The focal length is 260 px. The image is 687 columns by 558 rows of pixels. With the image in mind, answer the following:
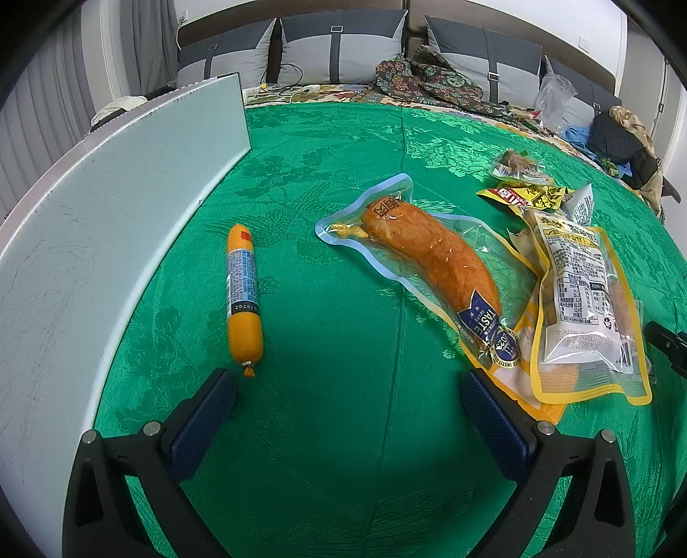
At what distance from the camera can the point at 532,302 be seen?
0.12 meters

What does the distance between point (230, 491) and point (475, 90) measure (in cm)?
118.6

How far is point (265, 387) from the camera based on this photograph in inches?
4.39

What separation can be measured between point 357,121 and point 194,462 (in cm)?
39.5

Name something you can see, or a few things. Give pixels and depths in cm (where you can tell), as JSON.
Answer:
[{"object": "yellow-edged pouch", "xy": [579, 300]}, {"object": "small orange sausage stick", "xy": [243, 295], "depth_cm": 12.2}, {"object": "clear pack", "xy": [434, 262]}]

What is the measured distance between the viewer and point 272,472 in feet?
0.29

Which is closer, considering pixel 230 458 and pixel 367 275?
pixel 230 458

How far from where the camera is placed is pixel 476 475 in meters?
0.09

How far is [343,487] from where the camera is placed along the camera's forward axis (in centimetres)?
8.6

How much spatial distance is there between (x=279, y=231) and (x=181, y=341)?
0.10 metres

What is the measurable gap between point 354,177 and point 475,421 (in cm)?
20.2

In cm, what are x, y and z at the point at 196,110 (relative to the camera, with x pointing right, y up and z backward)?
(-12.3, 15.2, -15.2)

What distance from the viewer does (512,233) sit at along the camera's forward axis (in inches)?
6.44

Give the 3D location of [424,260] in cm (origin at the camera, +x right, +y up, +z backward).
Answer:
(4.3, 1.9, -14.1)

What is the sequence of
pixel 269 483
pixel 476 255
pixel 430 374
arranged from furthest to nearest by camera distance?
pixel 476 255 > pixel 430 374 > pixel 269 483

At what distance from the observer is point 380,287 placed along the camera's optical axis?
14.4cm

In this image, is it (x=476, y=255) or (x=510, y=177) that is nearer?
(x=476, y=255)

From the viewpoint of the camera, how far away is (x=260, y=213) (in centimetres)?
18.6
